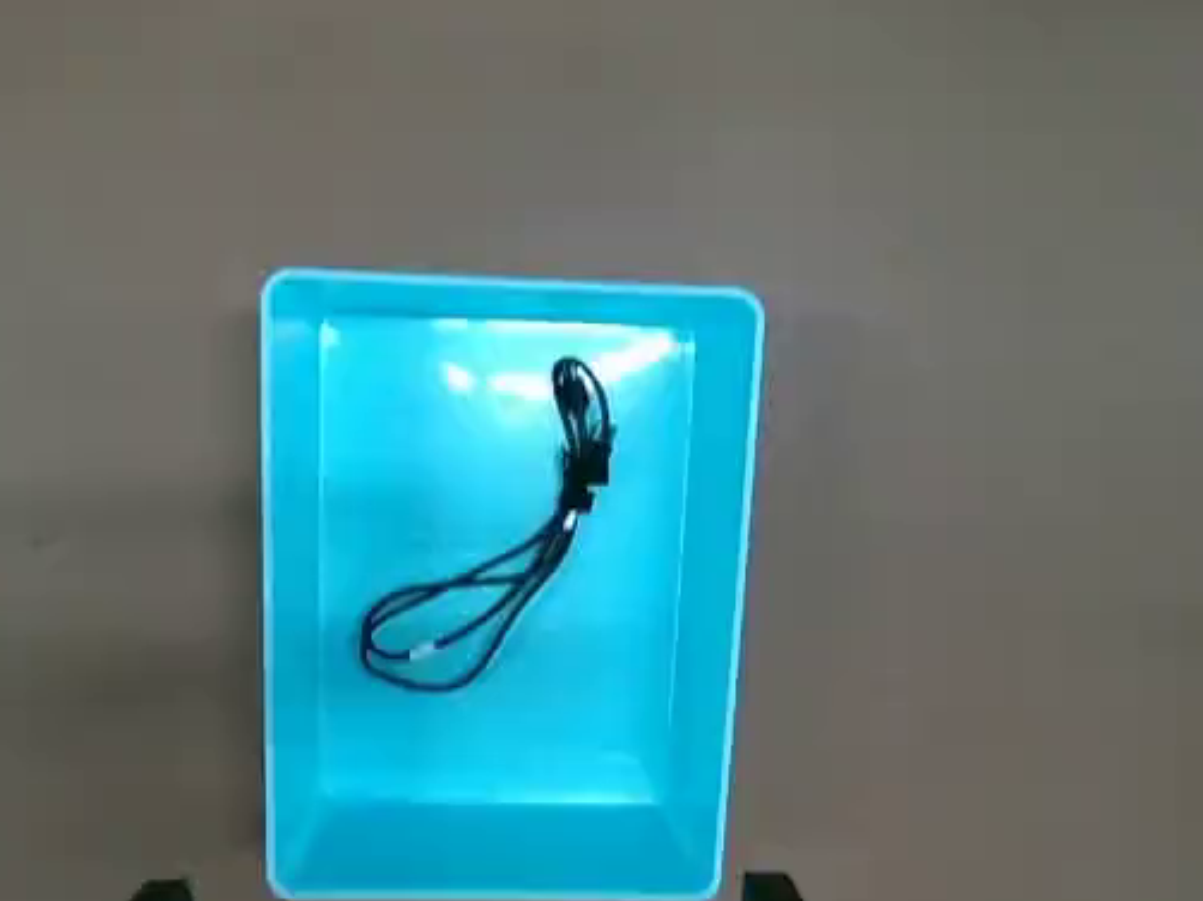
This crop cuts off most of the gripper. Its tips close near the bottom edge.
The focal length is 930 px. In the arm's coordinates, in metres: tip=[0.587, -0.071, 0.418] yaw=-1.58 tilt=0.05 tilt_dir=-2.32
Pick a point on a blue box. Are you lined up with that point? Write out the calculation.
Blue box: pixel (502, 847)
Where the gripper would land: (488, 545)
Gap right in the picture: about 0.006 m
Gap up in the picture: about -0.172 m
Picture right, in the arm's axes = (cos(yaw), sin(yaw)) = (cos(-1.58), sin(-1.58)) = (-0.009, -1.000)
Picture up, in the arm's axes = (-sin(yaw), cos(yaw)) = (1.000, -0.009)
Move = gap right * picture right + gap up * picture up = 0.006 * (-0.009, -1.000) + (-0.172) * (1.000, -0.009) = (-0.172, -0.004) m
New position = tip + move = (0.587, -0.071) + (-0.172, -0.004) = (0.415, -0.075) m
Distance to move = sqrt((-0.172)^2 + (-0.004)^2) = 0.172 m
Lined up (within 0.02 m)? 0.172 >= 0.02, so no
